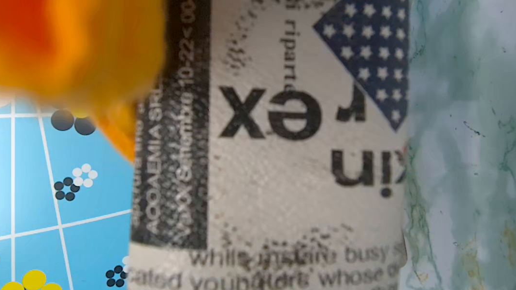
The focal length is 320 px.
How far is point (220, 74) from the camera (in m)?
0.061
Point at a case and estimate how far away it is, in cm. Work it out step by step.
Location: (269, 153)
Endpoints: (137, 140), (405, 144)
Size in pixels = sqrt((405 - 137)**2 + (144 - 140)**2) = 268 px
True size ~ 5.5 cm
Depth = focal length * true size / size in pixels = 320 * 5.5 / 268 = 6.6 cm
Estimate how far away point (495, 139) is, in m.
0.181
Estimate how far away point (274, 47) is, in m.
0.063
